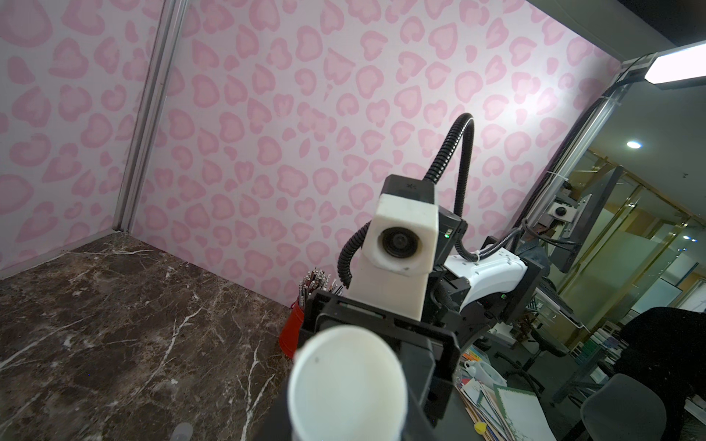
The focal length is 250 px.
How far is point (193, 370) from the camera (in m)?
0.453
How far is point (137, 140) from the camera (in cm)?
62.1
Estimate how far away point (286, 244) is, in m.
0.743
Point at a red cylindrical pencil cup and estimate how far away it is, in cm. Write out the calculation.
Location: (290, 331)
Endpoints: (285, 354), (297, 302)
Size in the image = sqrt((297 - 285)**2 + (354 - 302)**2) = 53 px
Real size ~ 12.3 cm
Distance = focal length * real size / size in the image = 250 * 12.3 / 53 = 58.0 cm
